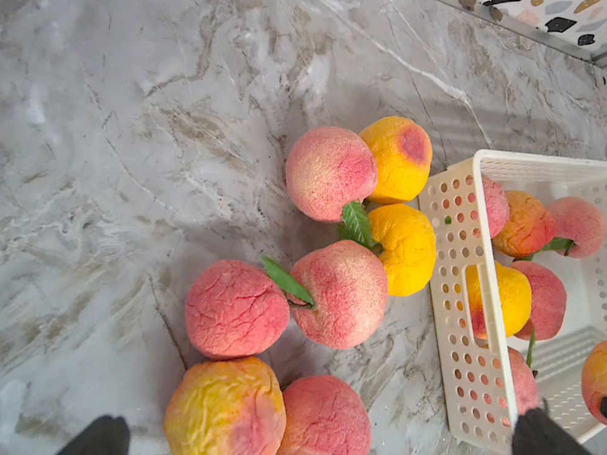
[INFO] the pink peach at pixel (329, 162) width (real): 0.067 meters
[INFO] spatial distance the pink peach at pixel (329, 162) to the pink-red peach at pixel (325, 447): 0.174 meters
